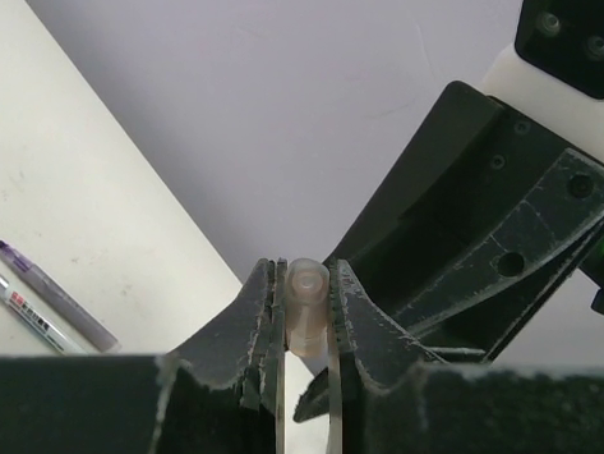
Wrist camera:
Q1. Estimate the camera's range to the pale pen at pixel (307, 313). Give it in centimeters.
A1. 12.7

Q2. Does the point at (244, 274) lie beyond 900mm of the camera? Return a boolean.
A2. False

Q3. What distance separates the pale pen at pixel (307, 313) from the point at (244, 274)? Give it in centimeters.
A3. 49.3

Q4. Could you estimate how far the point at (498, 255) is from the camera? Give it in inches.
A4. 6.3

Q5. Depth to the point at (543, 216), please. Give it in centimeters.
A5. 15.8

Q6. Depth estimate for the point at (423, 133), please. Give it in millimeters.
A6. 180

